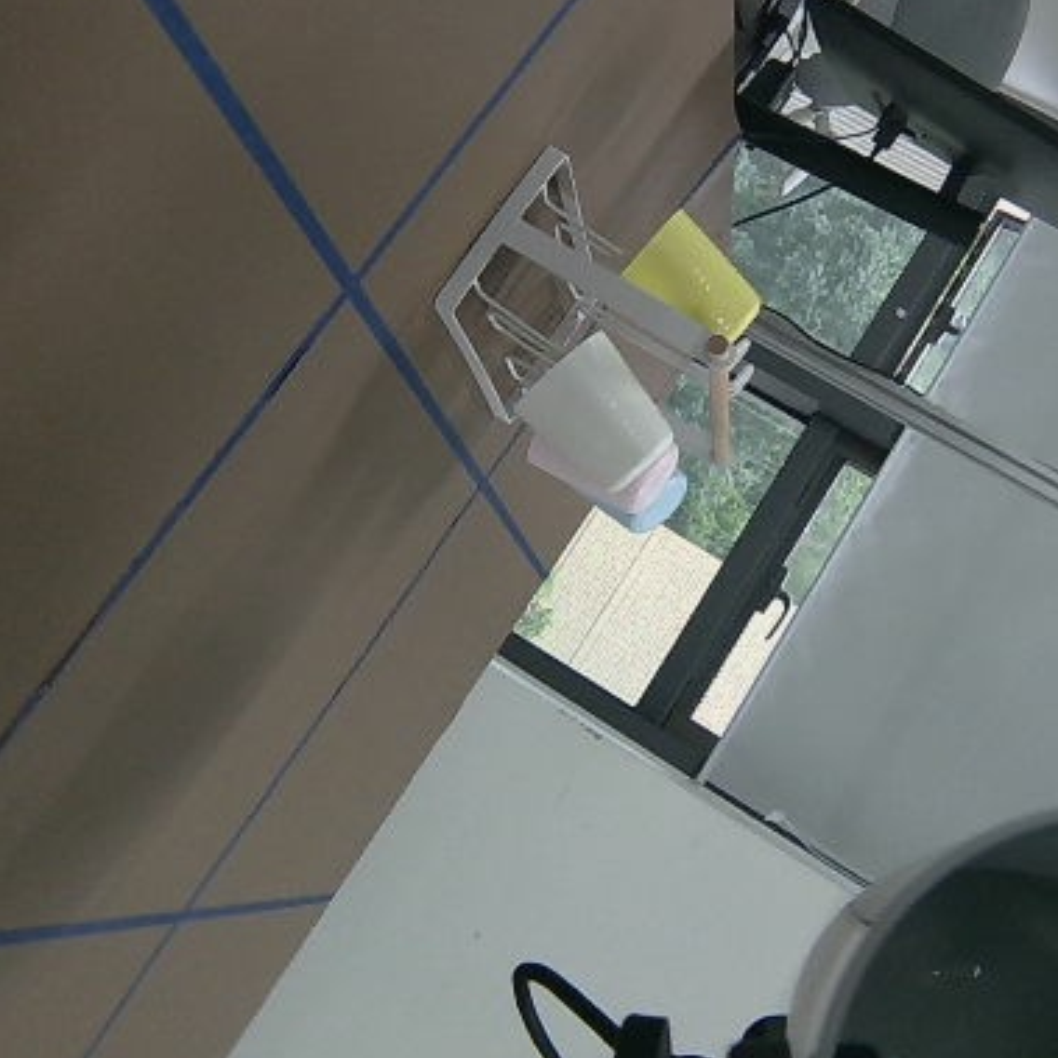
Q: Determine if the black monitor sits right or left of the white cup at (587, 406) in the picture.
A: right
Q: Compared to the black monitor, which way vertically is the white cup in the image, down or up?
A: down
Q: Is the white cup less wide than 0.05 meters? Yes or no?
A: no
